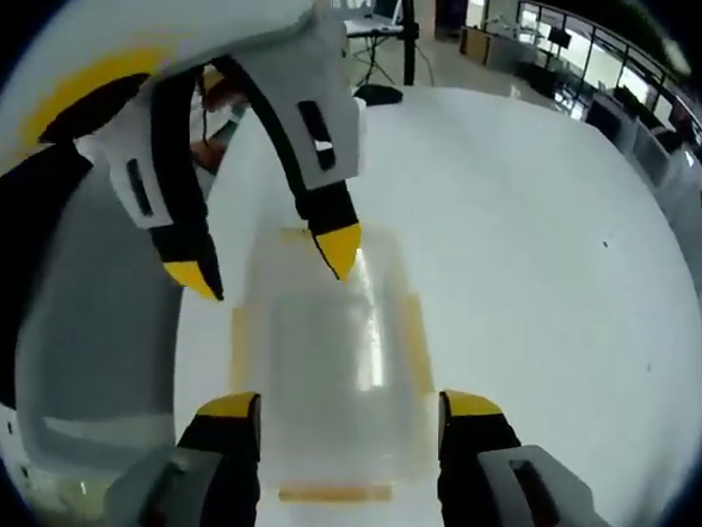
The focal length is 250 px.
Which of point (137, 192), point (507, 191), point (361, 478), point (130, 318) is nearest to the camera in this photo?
point (137, 192)

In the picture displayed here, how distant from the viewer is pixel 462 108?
17.04 inches

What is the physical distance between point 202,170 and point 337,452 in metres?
0.42

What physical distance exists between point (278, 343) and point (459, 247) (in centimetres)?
20.5

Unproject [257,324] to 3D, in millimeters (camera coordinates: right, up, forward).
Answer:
(-89, -57, 224)

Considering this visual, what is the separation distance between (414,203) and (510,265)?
131 millimetres

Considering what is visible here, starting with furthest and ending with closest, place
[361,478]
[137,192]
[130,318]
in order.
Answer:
1. [130,318]
2. [361,478]
3. [137,192]

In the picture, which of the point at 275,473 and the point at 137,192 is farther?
the point at 275,473

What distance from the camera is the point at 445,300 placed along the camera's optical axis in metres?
0.23

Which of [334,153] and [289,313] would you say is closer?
[334,153]

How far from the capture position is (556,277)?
0.23m

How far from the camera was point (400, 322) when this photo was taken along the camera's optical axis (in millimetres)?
218

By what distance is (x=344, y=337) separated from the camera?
0.703 ft

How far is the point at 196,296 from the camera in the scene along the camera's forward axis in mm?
244

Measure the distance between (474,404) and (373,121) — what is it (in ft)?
1.44

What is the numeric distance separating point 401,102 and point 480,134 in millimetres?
176

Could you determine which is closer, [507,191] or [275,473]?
[275,473]

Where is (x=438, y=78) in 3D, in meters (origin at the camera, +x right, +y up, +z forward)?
(1.067, 2.261, 2.337)

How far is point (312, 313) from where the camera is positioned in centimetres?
22.7

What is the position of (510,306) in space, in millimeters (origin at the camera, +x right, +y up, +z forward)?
(159, -41, 215)

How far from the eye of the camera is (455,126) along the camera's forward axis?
0.39m

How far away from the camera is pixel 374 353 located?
0.674 feet

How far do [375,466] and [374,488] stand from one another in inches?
0.83
